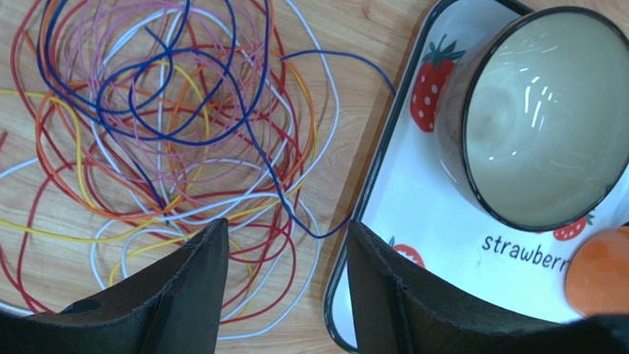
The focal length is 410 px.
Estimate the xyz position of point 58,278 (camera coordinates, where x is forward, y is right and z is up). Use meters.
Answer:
(0.233, -0.154, -0.061)

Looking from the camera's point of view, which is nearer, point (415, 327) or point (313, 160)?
point (415, 327)

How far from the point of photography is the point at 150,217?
0.777ft

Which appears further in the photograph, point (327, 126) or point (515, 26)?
point (327, 126)

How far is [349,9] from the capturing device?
10.28 inches

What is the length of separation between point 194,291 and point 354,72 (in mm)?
209

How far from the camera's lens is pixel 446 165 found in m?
0.250

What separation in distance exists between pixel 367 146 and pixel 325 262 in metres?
0.086

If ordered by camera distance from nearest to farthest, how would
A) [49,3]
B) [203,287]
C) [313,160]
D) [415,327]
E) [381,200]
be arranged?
1. [415,327]
2. [203,287]
3. [49,3]
4. [313,160]
5. [381,200]

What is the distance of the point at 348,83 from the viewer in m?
0.270

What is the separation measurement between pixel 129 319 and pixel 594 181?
0.296 metres

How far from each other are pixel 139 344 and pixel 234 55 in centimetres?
20.8

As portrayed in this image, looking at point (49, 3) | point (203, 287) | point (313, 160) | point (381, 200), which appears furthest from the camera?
point (381, 200)

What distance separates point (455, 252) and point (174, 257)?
264mm

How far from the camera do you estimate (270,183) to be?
26.3 cm

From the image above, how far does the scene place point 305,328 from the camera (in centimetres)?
29.5

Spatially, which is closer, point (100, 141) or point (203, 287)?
point (203, 287)

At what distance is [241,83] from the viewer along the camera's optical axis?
23.8 centimetres

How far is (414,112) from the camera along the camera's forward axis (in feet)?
0.935

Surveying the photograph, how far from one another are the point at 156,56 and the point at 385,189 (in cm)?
17.0

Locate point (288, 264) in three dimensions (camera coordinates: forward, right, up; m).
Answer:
(0.279, -0.018, -0.060)

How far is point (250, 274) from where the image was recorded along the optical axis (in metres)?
0.271

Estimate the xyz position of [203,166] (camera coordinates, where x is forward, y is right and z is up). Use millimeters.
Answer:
(247, -68, 6)
